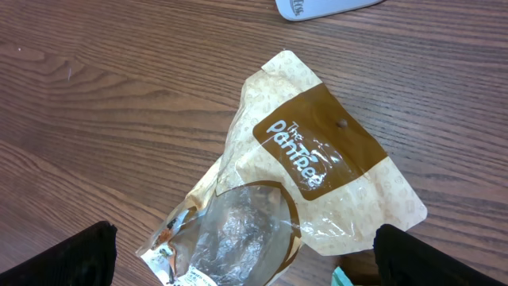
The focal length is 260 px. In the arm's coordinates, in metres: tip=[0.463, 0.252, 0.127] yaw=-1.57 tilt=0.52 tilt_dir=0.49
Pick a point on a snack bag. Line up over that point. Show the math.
Snack bag: pixel (304, 185)
Spot straight below the gripper: (284, 196)
Error right in the picture ≈ 0.013 m
Error up in the picture ≈ 0.008 m
Picture right, in the arm's axes = (cos(yaw), sin(yaw)) = (cos(-1.57), sin(-1.57)) = (0.001, -1.000)
Picture up, in the arm's axes = (-sin(yaw), cos(yaw)) = (1.000, 0.001)
Move = error right * picture right + error up * picture up = 0.013 * (0.001, -1.000) + 0.008 * (1.000, 0.001) = (0.008, -0.013) m
Goal = tip + move = (0.463, 0.252) + (0.008, -0.013) = (0.471, 0.239) m
Length of the move = sqrt(0.008^2 + (-0.013)^2) = 0.015 m
Lined up to begin with (within 0.02 m)? 0.015 < 0.02, so yes
